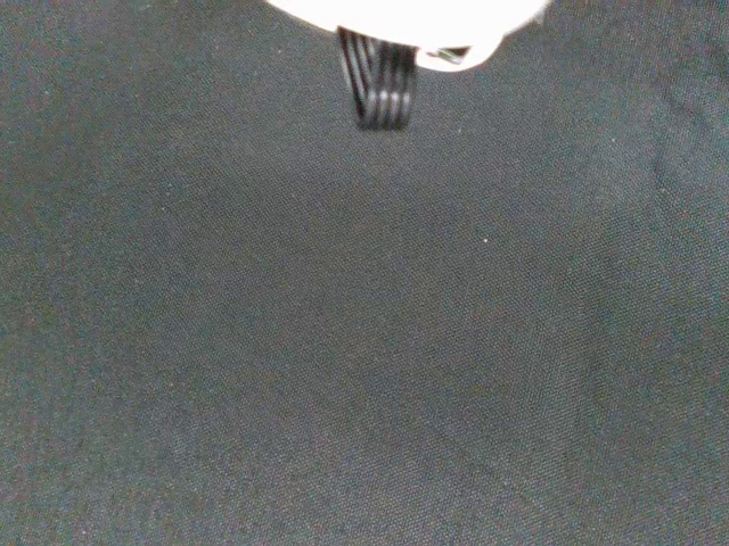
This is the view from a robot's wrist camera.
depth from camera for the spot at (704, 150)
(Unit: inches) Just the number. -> 7
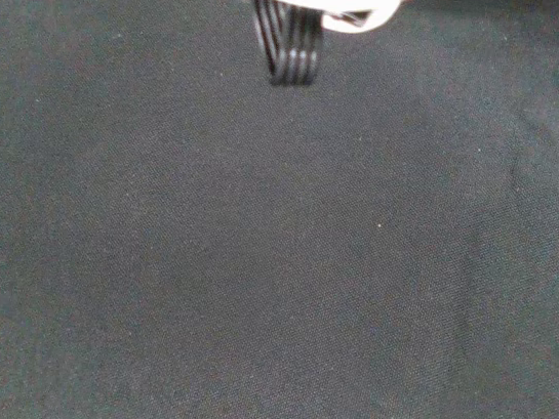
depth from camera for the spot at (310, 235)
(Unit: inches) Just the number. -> 8
